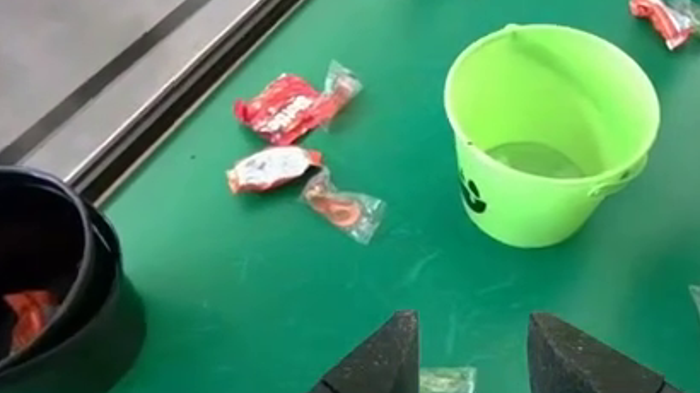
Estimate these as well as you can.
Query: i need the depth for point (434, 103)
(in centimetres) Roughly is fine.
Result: Approx. 53 centimetres.
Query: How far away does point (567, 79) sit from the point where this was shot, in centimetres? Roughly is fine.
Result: Approx. 43 centimetres.
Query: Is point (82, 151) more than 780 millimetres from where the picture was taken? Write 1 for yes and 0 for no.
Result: 1
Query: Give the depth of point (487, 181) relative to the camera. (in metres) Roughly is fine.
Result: Approx. 0.38 metres.
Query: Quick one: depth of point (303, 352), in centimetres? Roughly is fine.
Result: Approx. 41 centimetres.
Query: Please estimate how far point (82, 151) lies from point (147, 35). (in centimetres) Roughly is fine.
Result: Approx. 48 centimetres.
